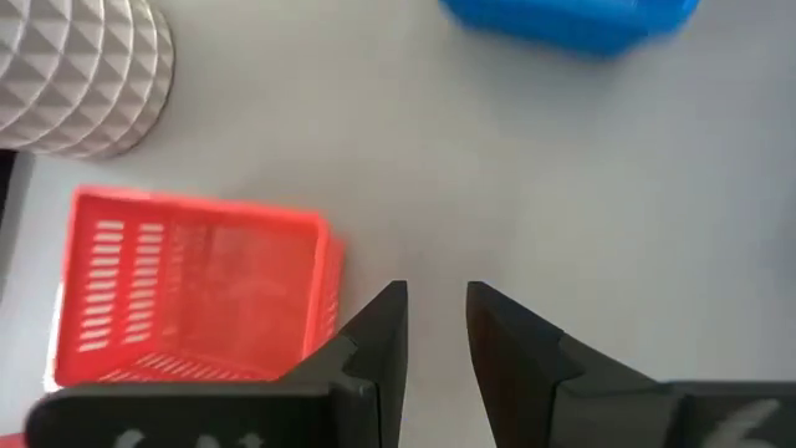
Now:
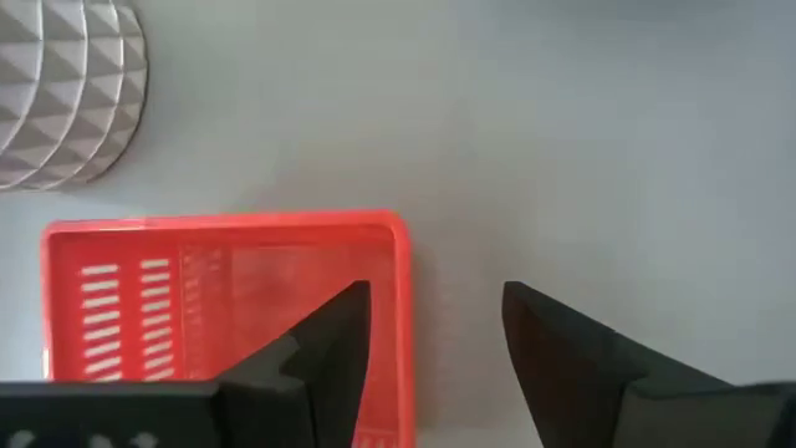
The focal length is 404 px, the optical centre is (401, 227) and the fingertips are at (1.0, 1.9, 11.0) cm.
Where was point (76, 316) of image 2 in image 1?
[86, 269]
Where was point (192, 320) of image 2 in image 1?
[174, 279]
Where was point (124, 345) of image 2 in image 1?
[118, 296]
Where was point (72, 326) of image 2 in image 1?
[82, 278]
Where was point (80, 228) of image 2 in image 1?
[102, 194]
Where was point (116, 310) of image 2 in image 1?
[116, 268]
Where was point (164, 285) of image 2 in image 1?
[156, 252]
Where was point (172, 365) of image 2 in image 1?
[151, 318]
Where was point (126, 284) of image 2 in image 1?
[127, 247]
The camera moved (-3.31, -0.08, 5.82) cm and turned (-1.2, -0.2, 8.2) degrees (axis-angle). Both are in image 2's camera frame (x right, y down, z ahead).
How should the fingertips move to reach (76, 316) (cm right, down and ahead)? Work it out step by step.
In image 1: (86, 269)
Lens distortion: small, but the point shifts too little to triangulate reliably
Depth ≈ 15.2 cm
Right of the camera ≈ -12.4 cm
Down from the camera ≈ 3.4 cm
Offset = (right, down, depth) − fingertips = (-12.4, 3.4, 15.2) − (1.0, 1.9, 11.0) = (-13.4, 1.5, 4.2) cm
Would closing now pinch that exact spot? no
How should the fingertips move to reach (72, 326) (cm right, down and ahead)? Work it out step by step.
In image 1: (82, 278)
Lens distortion: too large to triangulate
Depth ≈ 15.1 cm
Right of the camera ≈ -12.5 cm
Down from the camera ≈ 3.7 cm
Offset = (right, down, depth) − fingertips = (-12.5, 3.7, 15.1) − (1.0, 1.9, 11.0) = (-13.5, 1.8, 4.1) cm
Would closing now pinch that exact spot? no
